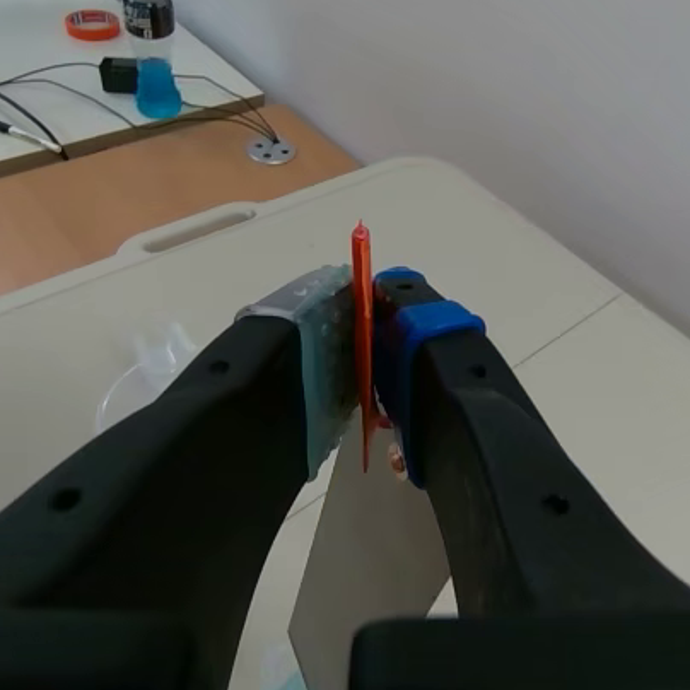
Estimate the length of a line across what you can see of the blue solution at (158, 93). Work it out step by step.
Physical size ≈ 9.1 cm
Endpoints: (158, 58), (158, 118)
Apparent size = 118 − 58 = 60 px
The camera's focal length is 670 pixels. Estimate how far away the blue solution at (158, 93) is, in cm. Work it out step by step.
Distance = focal length × physical size / apparent size = 670 × 9.1 / 60 = 101.6 cm
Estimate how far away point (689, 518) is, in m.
0.457
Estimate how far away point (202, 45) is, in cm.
124.6
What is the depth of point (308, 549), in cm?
40.1
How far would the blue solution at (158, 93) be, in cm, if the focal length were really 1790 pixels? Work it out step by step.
Distance = focal length × physical size / apparent size = 1790 × 9.1 / 60 = 271.5 cm
